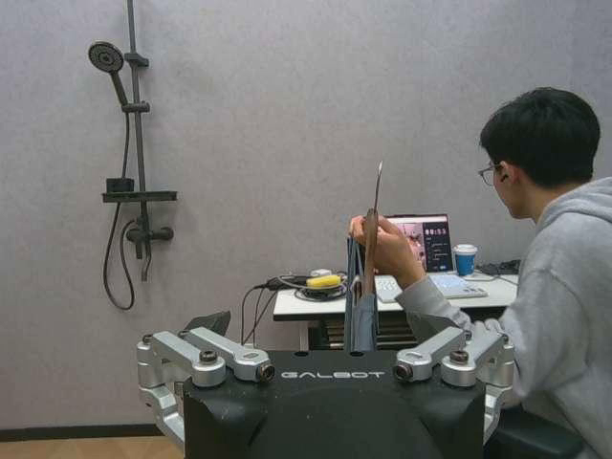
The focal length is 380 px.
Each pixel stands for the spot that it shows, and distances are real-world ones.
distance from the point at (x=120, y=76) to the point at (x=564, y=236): 1.64 meters
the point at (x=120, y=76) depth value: 1.55 meters
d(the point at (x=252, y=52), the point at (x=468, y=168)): 1.03 meters
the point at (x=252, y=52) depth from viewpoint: 1.55 meters
